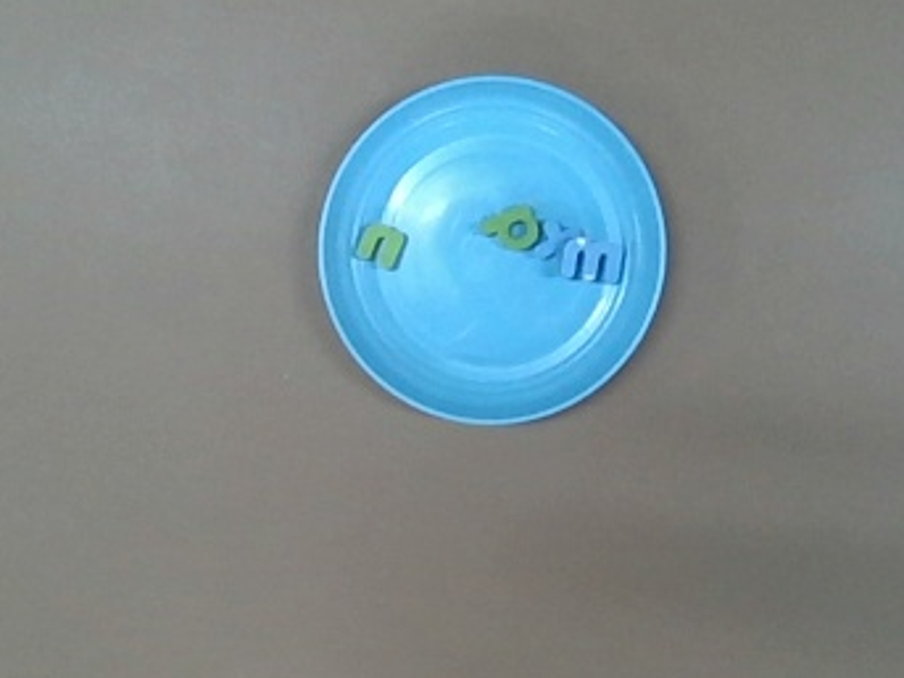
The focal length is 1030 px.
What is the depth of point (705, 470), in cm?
62.2
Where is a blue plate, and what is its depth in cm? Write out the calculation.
Position in the image: (491, 228)
Endpoints: (492, 77), (492, 423)
Apparent span = 423 - 77 = 346 px
Physical span: about 19.9 cm
Distance from the camera = focal length * physical span / apparent span = 1030 * 19.9 / 346 = 59.2 cm
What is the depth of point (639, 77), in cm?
59.8
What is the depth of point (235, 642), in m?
0.649
